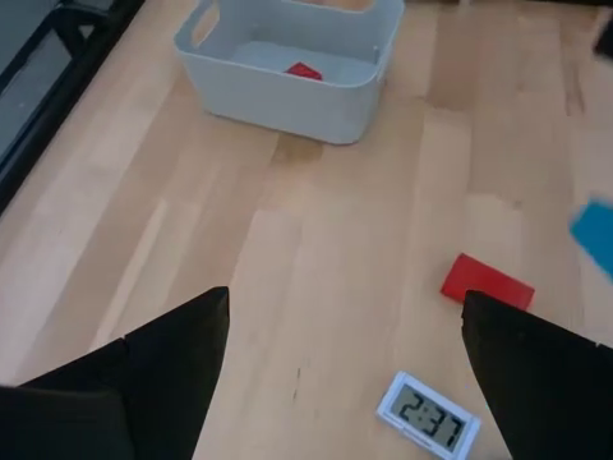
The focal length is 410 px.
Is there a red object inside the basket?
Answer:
Yes, a red object is inside the basket.
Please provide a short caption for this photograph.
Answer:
Robot gripper above a wooden tabletop
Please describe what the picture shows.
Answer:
A black gripper is positioned above a wooden surface on which there are a grey plastic basket with a red object inside, another red block-like object, and a small white digital display, with part of a blue object visible at the right edge.
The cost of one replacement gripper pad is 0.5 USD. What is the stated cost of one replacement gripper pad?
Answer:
0.5 USD
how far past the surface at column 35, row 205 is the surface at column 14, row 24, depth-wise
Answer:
about 155.9 centimeters
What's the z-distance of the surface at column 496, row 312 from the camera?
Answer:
about 9.0 centimeters
